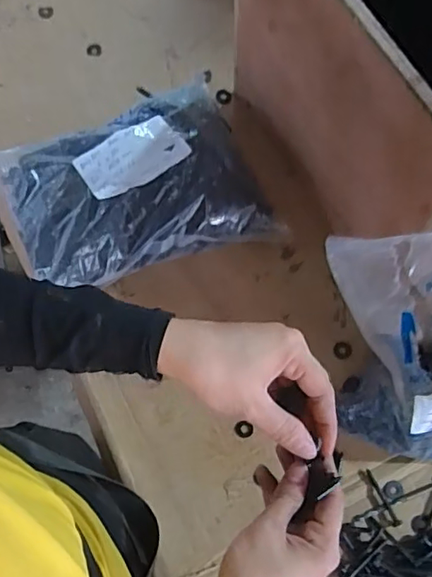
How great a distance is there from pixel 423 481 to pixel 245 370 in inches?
12.04

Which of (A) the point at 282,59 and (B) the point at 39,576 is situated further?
(A) the point at 282,59

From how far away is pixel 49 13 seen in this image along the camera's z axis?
76.9 centimetres

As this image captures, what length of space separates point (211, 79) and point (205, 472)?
18.67 inches

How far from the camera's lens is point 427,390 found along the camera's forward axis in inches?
18.39

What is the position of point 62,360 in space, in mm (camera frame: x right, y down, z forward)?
(-103, 51, 357)

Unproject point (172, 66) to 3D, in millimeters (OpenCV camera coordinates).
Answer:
(-55, -266, 748)

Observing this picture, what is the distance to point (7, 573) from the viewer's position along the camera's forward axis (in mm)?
232

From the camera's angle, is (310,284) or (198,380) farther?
(310,284)

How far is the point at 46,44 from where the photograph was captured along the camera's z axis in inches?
28.99

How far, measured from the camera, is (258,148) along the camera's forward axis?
27.30 inches

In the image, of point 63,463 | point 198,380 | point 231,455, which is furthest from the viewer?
point 231,455

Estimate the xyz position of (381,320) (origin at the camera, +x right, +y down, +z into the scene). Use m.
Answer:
(0.153, 0.034, 0.507)

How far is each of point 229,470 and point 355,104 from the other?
35.1 cm

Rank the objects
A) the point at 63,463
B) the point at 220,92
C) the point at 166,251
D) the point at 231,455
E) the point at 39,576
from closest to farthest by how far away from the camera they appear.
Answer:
the point at 39,576
the point at 63,463
the point at 231,455
the point at 166,251
the point at 220,92

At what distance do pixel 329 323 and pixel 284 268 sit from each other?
81mm

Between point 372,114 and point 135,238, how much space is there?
0.849 ft

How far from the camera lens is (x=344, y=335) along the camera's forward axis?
598mm

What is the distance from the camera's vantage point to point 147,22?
76.4cm

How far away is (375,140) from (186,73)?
336 millimetres

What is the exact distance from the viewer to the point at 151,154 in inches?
23.24

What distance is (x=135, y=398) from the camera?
0.558m

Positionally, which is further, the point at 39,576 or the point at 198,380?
the point at 198,380
